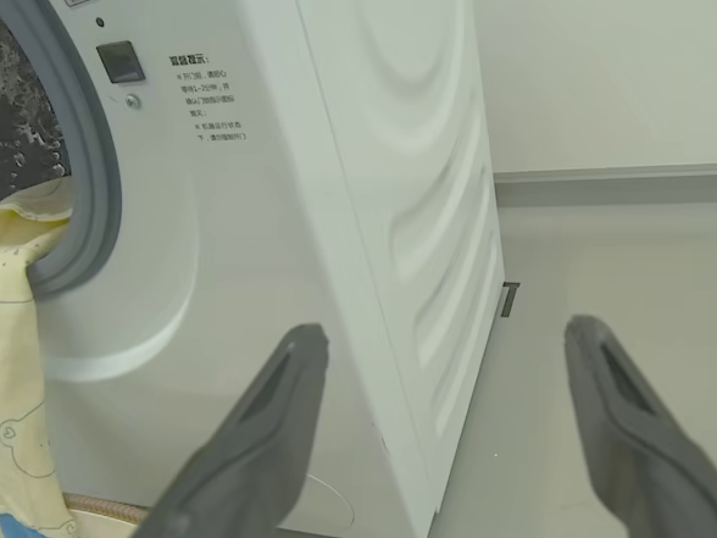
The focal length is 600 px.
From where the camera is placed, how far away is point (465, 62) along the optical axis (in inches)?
23.81

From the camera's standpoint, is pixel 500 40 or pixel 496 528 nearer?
pixel 496 528

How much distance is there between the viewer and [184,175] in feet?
1.246

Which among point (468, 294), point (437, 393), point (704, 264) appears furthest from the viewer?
point (704, 264)

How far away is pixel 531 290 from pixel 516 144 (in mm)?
265

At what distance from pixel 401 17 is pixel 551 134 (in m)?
0.567

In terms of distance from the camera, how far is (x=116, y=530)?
21.21 inches

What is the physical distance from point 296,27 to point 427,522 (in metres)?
0.437

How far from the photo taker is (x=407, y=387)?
0.502 m

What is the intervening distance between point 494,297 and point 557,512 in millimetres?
309

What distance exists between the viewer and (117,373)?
52.1cm

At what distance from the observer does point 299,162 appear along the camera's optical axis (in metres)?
0.343

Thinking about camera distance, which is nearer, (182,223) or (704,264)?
(182,223)

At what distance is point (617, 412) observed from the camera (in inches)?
3.36

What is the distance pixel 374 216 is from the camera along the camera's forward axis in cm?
43.1

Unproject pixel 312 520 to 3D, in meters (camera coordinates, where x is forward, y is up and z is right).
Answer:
(0.564, -0.229, -0.039)

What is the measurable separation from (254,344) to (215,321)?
1.22 inches

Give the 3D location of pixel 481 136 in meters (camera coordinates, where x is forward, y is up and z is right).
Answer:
(0.704, 0.159, 0.147)

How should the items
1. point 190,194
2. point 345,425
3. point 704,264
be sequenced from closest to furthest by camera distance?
1. point 190,194
2. point 345,425
3. point 704,264

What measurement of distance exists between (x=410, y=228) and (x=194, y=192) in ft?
0.606

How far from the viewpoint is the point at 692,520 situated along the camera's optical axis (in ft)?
0.226

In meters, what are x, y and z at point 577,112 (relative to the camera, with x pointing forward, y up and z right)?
(0.913, 0.248, 0.347)
